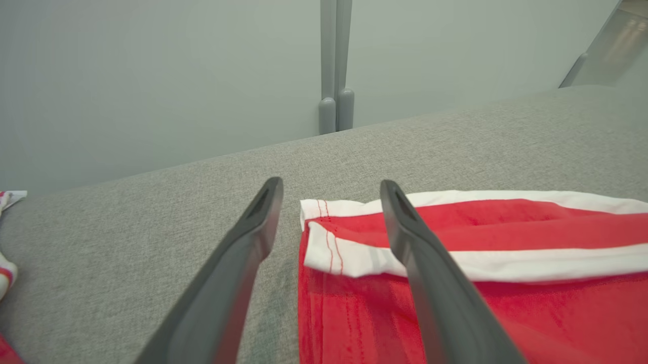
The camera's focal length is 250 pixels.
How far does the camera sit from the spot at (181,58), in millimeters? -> About 387 millimeters.
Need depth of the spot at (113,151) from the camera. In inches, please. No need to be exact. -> Its depth is about 17 inches.
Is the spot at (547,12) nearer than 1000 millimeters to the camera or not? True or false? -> True
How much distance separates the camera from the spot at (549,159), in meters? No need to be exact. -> I'd say 0.22 meters.
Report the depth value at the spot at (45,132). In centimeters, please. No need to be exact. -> 38 centimeters from the camera.
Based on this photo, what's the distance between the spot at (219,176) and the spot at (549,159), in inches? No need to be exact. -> Just about 12 inches.
